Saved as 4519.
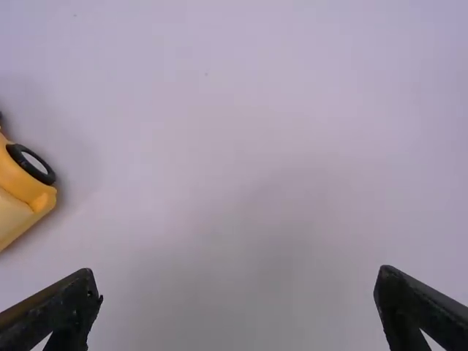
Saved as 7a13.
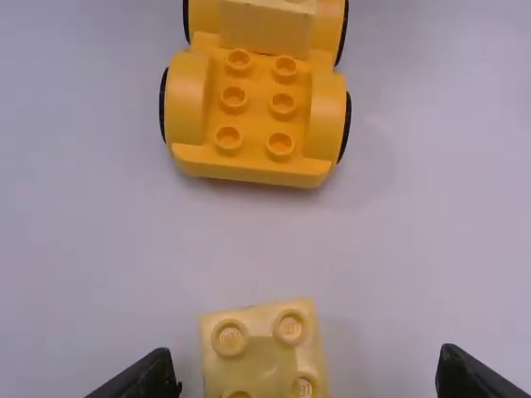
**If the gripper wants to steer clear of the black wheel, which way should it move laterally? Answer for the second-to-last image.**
Right.

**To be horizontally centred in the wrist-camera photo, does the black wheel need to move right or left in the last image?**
Left.

